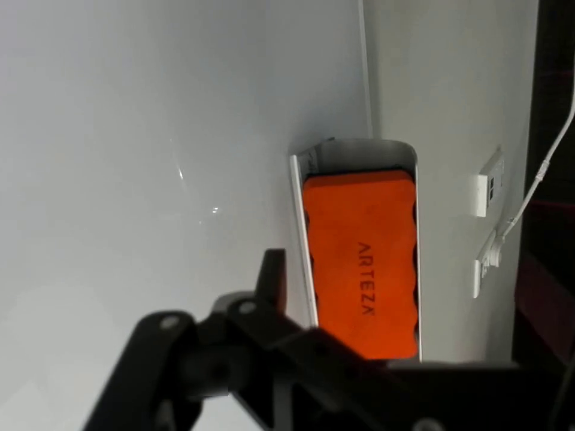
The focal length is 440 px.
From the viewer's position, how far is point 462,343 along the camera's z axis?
69.5 cm

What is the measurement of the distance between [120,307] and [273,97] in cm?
12.5

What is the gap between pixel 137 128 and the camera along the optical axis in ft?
0.55

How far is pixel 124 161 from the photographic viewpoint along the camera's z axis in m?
0.17

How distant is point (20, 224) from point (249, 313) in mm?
80

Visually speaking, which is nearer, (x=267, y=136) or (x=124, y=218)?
(x=124, y=218)

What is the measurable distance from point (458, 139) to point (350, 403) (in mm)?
523

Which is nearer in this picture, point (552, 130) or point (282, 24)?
point (282, 24)

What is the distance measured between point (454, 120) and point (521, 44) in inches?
17.28

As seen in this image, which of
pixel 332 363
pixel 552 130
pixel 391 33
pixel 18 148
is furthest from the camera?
pixel 552 130

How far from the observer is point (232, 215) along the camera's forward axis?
21.3cm

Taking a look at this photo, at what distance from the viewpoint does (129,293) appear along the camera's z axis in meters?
0.17

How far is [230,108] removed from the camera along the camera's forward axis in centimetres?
20.6

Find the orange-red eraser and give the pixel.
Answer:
[358,263]

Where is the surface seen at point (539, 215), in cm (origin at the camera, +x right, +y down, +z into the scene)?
(65.7, 0.1, 110.7)

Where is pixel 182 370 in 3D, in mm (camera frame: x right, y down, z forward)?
(-23, 35, 100)

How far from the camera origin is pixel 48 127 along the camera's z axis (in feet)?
0.47

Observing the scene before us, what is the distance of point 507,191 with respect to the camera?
861 millimetres
